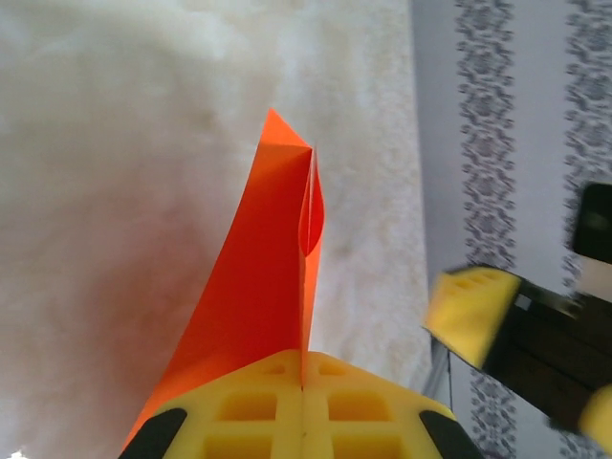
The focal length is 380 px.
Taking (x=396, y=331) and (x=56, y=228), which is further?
(x=396, y=331)

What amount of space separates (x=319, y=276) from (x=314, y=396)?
0.642 feet

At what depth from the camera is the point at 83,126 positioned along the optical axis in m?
0.124

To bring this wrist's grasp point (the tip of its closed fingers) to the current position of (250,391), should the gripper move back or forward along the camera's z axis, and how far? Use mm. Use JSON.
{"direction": "back", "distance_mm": 23}

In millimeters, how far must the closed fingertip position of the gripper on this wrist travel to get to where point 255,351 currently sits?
26

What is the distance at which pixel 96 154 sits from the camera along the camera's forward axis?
0.128m

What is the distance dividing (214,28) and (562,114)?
1.690 ft

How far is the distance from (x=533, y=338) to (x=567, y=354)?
18mm

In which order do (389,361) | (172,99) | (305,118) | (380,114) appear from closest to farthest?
(172,99) < (305,118) < (380,114) < (389,361)

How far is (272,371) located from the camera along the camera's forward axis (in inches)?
3.13

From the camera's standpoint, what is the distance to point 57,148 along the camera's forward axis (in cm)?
11.7

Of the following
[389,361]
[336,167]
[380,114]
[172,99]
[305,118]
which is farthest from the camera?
[389,361]

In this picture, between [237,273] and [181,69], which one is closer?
[237,273]

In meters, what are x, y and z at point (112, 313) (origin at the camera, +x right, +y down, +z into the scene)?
(-0.067, 0.029, 0.133)

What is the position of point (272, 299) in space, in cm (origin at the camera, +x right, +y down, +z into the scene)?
(-0.9, 2.1, 11.7)

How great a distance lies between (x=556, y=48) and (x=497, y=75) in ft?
0.233

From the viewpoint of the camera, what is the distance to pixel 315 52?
0.257 metres

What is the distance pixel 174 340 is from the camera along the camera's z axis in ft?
0.514

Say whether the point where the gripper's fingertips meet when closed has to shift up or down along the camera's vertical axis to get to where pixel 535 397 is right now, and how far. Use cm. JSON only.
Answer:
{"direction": "down", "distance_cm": 5.0}

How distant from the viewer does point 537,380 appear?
0.192m

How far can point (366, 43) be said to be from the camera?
337mm

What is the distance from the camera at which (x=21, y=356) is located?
0.109 meters

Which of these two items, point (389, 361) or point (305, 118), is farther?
point (389, 361)

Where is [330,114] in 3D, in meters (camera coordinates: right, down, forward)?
(0.023, -0.087, 0.277)

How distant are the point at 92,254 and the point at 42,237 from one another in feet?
0.054

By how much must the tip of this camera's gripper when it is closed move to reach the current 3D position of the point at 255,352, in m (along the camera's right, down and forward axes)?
(-0.014, 0.002, 0.021)

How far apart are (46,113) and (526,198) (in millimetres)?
597
